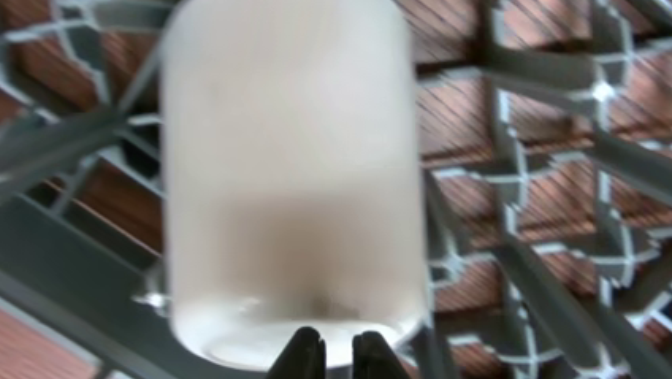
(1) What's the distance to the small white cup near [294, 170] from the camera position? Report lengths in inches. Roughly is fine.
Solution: 4 inches
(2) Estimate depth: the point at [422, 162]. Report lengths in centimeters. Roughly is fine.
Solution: 21 centimeters
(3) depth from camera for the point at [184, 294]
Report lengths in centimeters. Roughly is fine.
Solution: 11 centimeters
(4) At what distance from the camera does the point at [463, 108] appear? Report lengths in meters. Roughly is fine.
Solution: 0.21 meters
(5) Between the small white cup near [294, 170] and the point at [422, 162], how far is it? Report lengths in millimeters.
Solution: 113 millimeters
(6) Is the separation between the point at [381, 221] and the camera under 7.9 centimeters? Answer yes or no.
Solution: no
